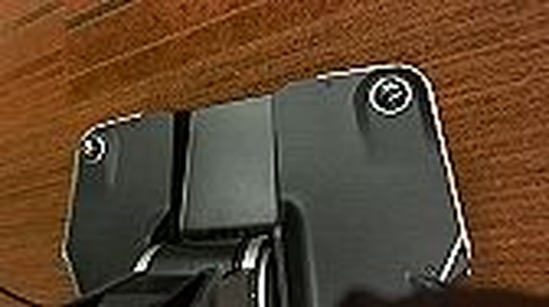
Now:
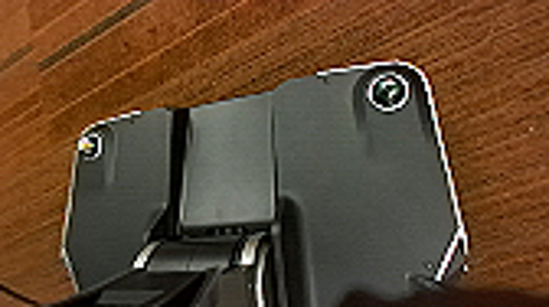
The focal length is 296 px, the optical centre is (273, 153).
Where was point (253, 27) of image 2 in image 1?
[286, 22]
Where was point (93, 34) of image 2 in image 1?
[124, 0]
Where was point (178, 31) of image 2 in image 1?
[210, 12]
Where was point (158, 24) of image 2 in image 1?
[191, 1]
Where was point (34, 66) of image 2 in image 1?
[60, 24]
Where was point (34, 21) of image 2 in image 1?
out of view
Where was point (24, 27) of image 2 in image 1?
out of view
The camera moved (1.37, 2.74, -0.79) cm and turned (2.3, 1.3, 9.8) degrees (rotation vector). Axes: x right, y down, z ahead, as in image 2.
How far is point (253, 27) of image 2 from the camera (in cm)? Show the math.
Same point in image 1: (286, 22)
Lens distortion: small
Without the rotation = (286, 22) rotated by (-2.3, -1.3, -9.8) degrees = (258, 36)
Disparity in y = 36 - 27 = 9 px, too small to triangulate
Depth ~ 79.2 cm
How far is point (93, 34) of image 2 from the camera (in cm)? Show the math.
Same point in image 1: (124, 0)
Lens distortion: small
Without the rotation = (124, 0) rotated by (-2.3, -1.3, -9.8) degrees = (95, 41)
Disparity in y = 41 - 34 = 7 px, too small to triangulate
Depth ~ 96.4 cm
